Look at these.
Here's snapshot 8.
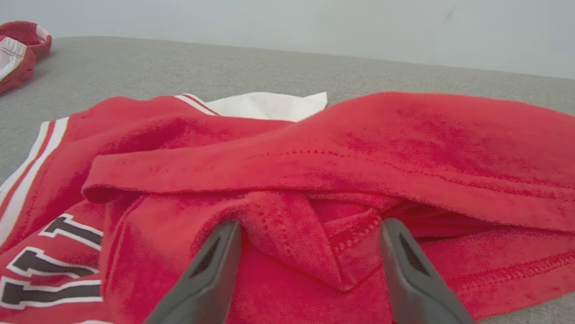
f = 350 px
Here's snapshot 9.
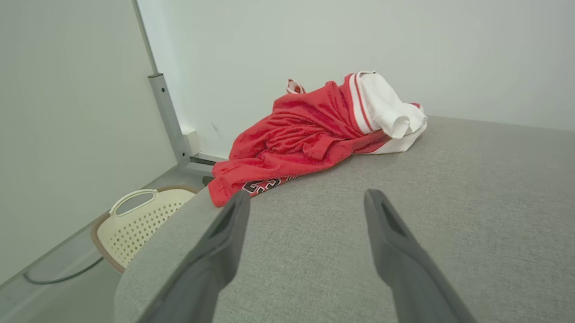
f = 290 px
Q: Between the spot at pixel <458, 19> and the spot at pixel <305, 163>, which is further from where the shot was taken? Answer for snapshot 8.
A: the spot at pixel <458, 19>
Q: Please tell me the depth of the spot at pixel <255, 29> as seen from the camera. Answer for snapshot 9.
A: about 79.6 centimeters
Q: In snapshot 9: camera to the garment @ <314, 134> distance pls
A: about 36.5 centimeters
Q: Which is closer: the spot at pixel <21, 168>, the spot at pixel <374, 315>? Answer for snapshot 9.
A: the spot at pixel <374, 315>
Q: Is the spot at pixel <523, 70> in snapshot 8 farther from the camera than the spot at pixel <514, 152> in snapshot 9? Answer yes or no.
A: yes
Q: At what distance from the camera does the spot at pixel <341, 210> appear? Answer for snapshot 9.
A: about 29.3 centimeters
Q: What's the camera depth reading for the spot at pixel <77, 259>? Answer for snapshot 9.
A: about 76.2 centimeters
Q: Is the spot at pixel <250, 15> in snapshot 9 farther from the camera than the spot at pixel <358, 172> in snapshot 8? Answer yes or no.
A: yes
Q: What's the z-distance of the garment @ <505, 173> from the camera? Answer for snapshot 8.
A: about 13.2 centimeters
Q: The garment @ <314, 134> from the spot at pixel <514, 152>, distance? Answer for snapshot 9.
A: about 25.5 centimeters
